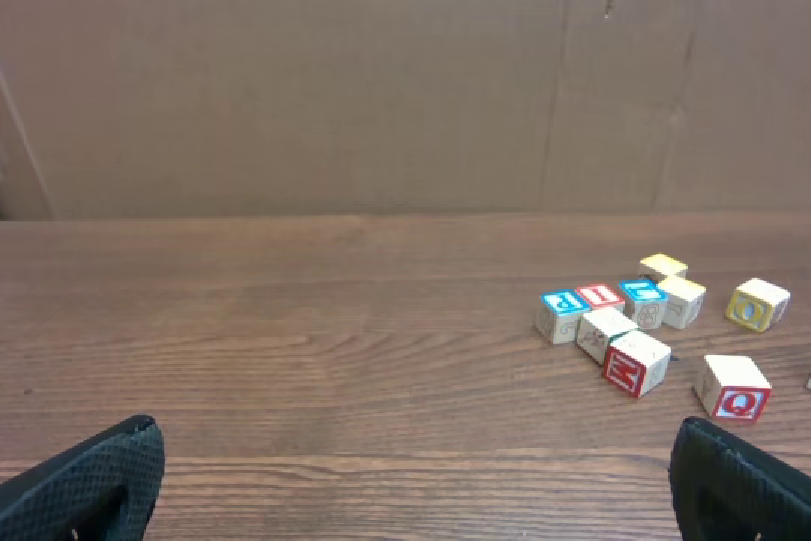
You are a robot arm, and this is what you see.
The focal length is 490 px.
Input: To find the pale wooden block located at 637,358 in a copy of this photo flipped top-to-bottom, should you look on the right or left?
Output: right
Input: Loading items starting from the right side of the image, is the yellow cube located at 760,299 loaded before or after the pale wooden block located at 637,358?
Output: before
